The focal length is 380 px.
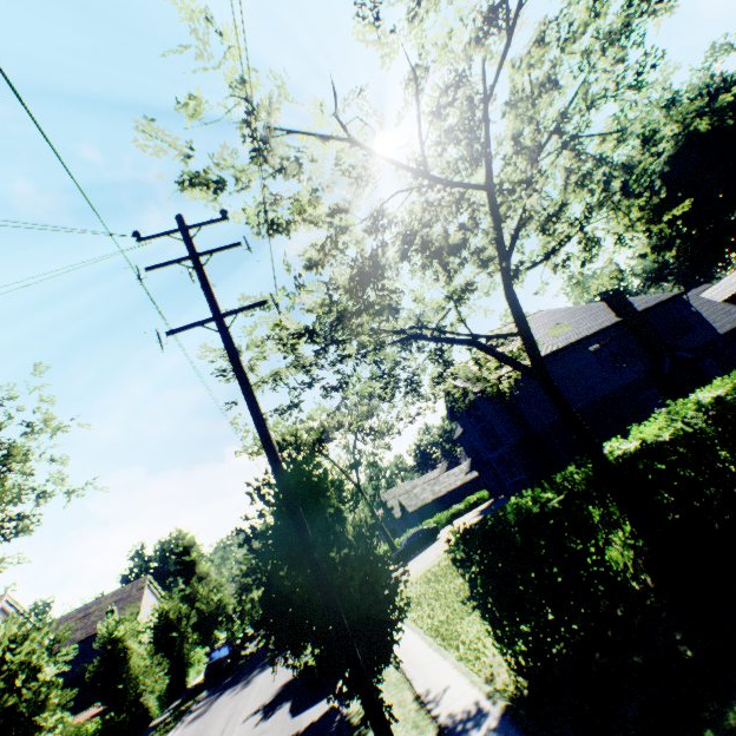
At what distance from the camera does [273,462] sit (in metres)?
6.50

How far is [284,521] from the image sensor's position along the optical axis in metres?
8.15

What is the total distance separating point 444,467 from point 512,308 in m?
64.9

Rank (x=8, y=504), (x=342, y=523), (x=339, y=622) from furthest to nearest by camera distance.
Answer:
(x=8, y=504)
(x=342, y=523)
(x=339, y=622)

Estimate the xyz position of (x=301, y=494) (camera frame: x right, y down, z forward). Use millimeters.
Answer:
(-1492, 2818, 8375)

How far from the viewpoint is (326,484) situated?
9.19 m

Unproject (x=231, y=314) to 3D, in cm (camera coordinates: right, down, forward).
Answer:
(-278, -109, 763)

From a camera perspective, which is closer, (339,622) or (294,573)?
(339,622)

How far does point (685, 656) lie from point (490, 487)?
33019 millimetres

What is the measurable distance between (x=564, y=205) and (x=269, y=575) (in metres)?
12.2

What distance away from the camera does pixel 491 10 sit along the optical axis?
736cm

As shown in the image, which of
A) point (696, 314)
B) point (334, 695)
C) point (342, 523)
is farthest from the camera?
point (696, 314)

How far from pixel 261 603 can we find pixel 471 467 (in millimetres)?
32482

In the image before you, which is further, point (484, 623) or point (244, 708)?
point (244, 708)

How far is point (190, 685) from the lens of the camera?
29580 mm

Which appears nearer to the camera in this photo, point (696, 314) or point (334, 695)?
point (334, 695)

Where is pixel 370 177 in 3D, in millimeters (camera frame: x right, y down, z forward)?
(63, -5013, 9924)

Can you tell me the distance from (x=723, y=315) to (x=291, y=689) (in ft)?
113

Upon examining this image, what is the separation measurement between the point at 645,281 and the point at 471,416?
210 feet

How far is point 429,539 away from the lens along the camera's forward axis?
3285 centimetres

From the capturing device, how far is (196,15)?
22.7 ft

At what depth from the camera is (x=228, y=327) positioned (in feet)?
24.7

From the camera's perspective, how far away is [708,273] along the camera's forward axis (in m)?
54.6
